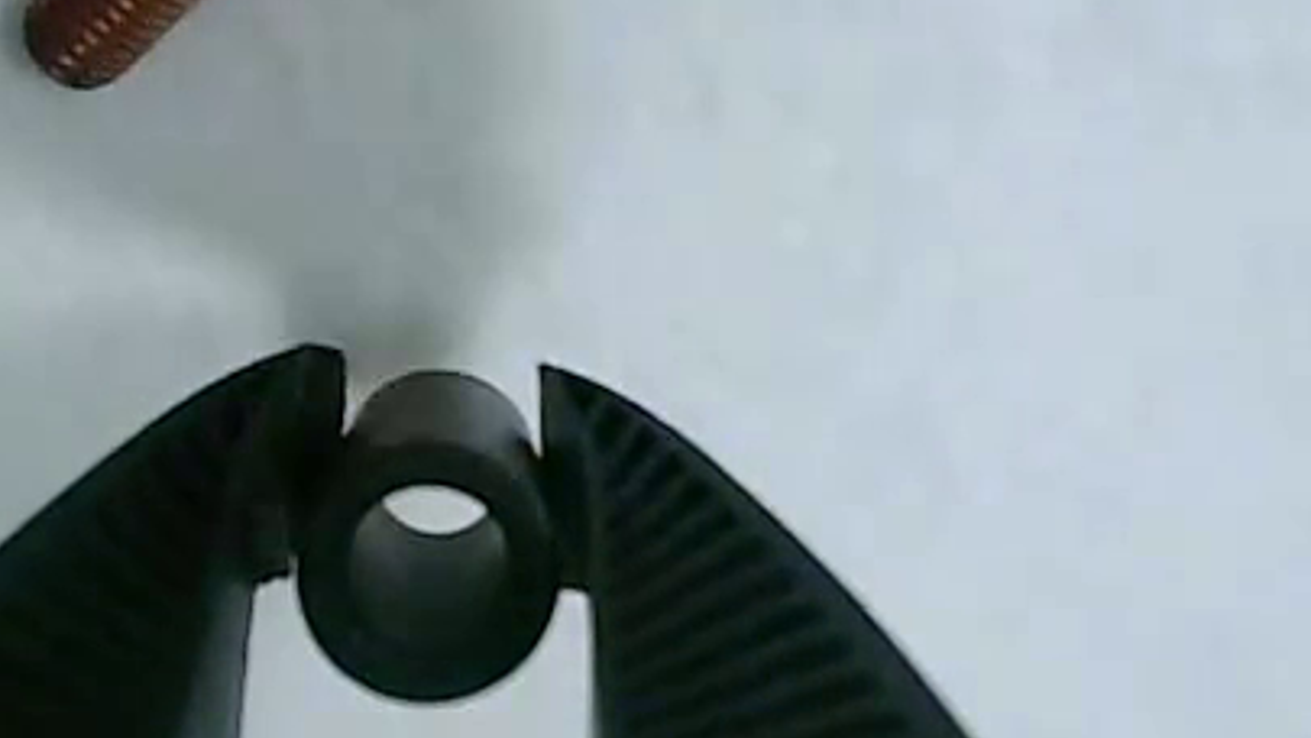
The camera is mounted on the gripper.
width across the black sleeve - 2 centimeters.
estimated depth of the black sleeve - 13 centimeters.
